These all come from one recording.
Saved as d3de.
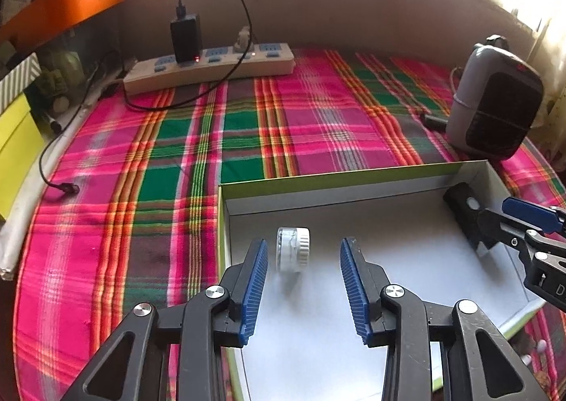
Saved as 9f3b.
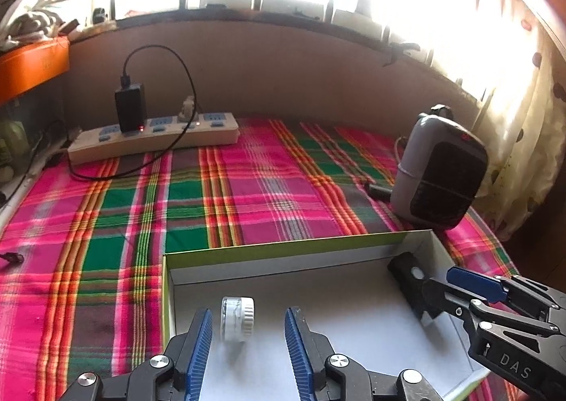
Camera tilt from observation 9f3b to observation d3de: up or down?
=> Down
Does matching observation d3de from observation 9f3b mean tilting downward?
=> Yes
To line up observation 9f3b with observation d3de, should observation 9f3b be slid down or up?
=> Up
